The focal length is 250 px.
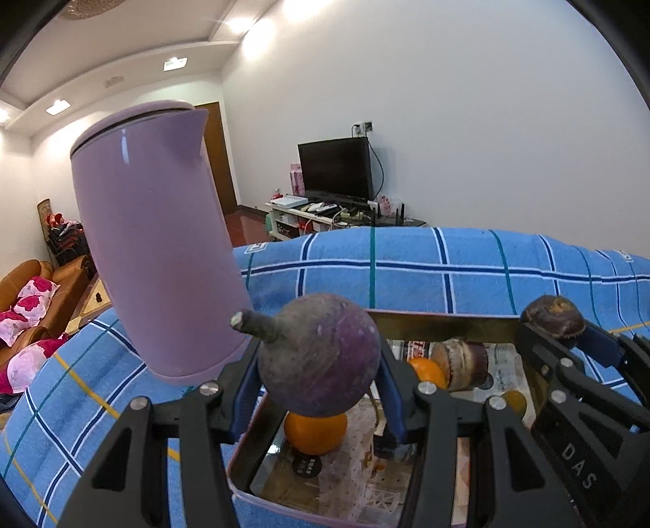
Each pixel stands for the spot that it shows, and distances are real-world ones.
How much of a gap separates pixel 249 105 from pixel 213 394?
356.5 cm

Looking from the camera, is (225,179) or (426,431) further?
(225,179)

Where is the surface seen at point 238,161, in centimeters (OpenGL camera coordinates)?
(-130.0, 188.3, -355.8)

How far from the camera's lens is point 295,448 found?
0.449 feet

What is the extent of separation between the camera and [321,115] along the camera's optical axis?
70.09 inches

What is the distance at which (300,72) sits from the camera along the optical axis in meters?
1.710

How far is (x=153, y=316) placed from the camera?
16.0cm

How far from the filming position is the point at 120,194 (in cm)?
11.7

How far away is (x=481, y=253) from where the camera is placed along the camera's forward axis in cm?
23.8

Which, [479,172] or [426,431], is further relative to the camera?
[479,172]

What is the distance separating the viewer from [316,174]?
6.349ft

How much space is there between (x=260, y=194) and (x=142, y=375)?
3.440 meters

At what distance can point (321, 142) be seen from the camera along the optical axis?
5.624ft

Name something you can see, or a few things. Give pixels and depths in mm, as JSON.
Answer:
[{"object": "purple stemmed fruit", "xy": [321, 358], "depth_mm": 83}, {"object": "tall lilac kettle", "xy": [159, 260], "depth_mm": 148}]

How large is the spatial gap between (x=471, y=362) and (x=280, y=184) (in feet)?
9.614

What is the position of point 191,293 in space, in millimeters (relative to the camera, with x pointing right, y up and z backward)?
(-97, -12, -172)

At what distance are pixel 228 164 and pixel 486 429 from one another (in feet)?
14.757

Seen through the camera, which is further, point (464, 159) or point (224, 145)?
point (224, 145)
